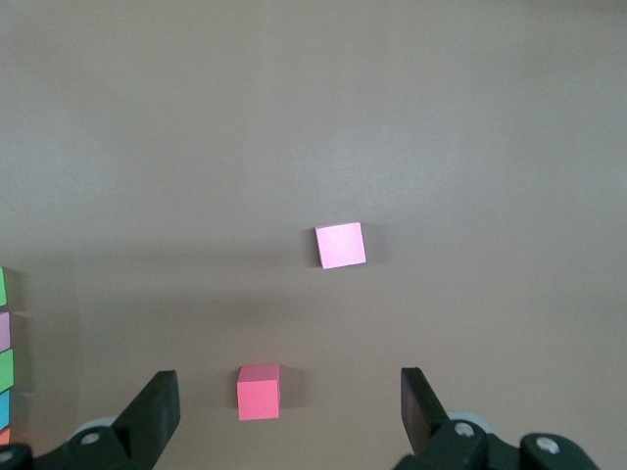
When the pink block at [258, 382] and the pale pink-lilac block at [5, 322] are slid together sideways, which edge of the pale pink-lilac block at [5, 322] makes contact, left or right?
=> Right
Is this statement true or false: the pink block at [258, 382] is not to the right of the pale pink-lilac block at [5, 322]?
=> False
